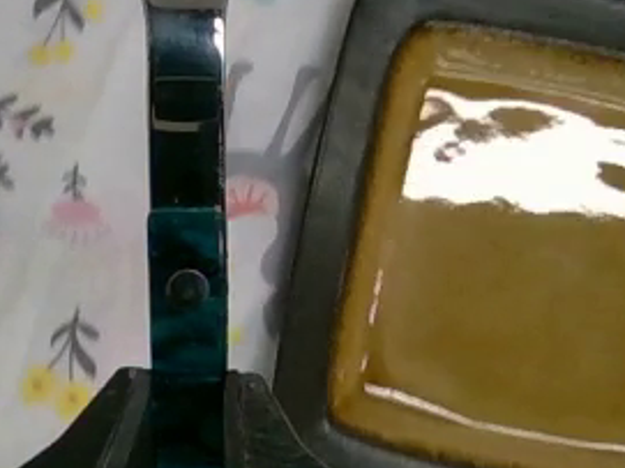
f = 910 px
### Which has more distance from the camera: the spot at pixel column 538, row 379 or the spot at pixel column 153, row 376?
spot at pixel column 538, row 379

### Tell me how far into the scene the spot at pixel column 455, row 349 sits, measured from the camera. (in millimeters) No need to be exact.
344

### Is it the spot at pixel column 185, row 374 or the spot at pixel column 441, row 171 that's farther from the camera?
spot at pixel column 441, row 171

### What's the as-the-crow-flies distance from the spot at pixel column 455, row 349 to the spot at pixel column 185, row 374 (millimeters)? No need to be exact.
224

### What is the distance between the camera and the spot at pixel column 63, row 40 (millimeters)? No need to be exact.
340

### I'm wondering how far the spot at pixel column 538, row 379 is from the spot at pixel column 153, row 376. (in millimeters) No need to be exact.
242

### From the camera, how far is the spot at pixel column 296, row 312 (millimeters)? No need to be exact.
323

